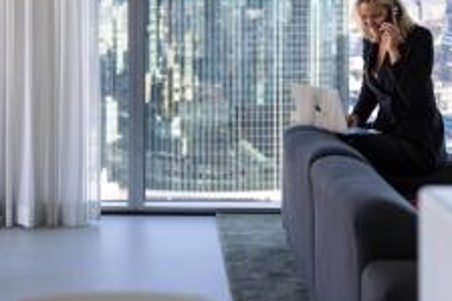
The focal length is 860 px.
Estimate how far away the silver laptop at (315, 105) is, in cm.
483.2
